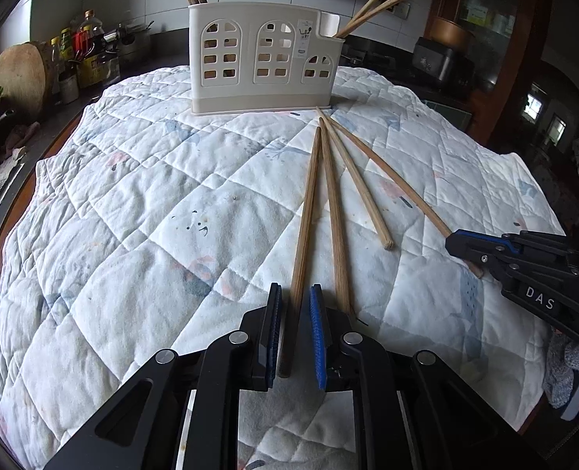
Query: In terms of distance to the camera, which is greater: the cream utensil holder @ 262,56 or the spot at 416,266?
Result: cream utensil holder @ 262,56
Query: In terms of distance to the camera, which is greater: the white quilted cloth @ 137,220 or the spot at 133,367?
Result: white quilted cloth @ 137,220
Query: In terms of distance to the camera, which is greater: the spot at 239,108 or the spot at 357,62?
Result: spot at 357,62
